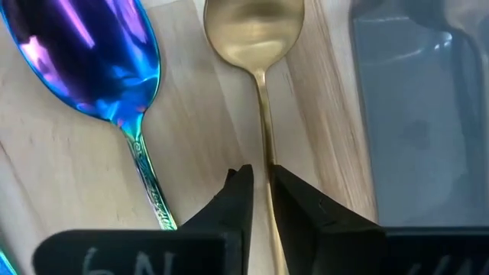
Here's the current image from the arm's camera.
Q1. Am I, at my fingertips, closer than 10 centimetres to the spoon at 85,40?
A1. yes

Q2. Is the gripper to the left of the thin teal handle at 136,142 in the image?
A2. no

